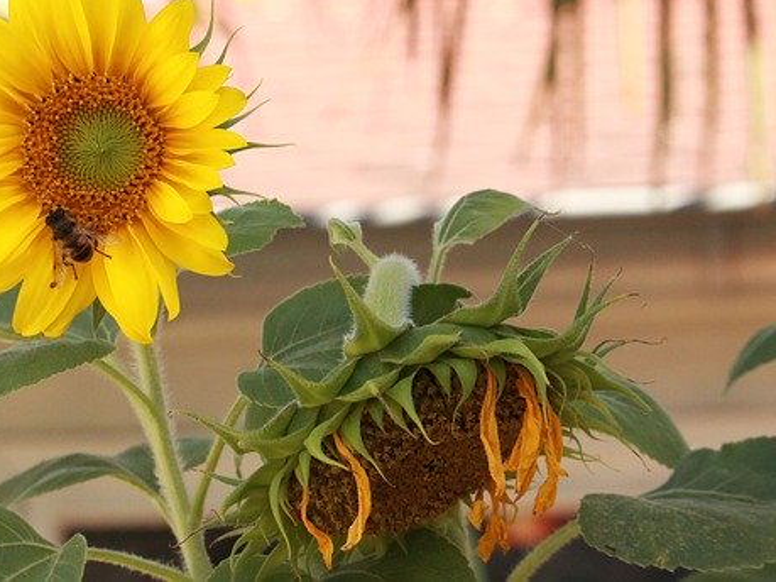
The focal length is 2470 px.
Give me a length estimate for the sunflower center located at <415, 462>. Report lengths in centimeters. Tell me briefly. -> That's around 5.3 cm.
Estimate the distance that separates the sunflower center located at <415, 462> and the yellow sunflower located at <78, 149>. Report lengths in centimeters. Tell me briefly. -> Best guess: 10.5 cm.
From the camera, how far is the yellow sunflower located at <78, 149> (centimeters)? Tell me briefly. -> About 56.4 cm from the camera.
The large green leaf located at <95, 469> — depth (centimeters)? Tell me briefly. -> Depth: 64.7 cm.
